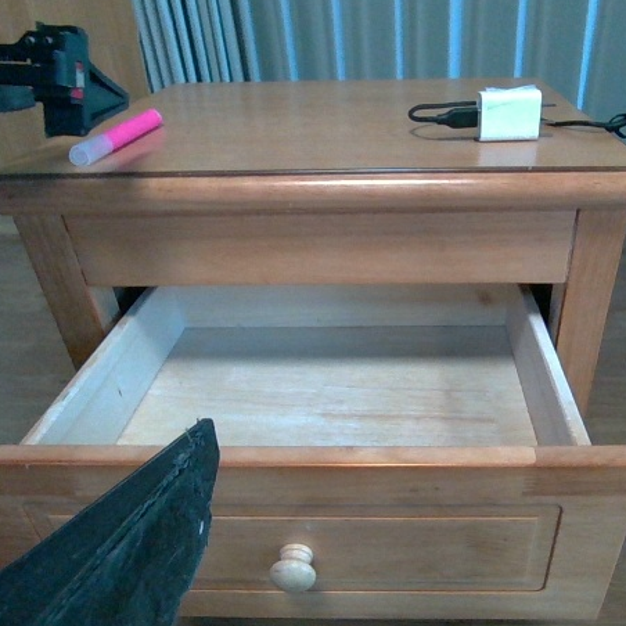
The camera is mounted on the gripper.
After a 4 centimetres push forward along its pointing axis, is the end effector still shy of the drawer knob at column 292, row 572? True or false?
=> true
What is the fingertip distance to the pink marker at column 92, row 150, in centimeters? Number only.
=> 39.9
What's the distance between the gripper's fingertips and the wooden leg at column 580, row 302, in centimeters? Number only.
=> 35.5
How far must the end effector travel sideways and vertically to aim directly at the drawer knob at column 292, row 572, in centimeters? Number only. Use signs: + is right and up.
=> (-6.1, -20.0)
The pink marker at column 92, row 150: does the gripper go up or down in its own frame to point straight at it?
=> down
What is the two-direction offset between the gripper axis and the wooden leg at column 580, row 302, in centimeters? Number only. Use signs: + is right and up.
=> (13.8, -13.9)
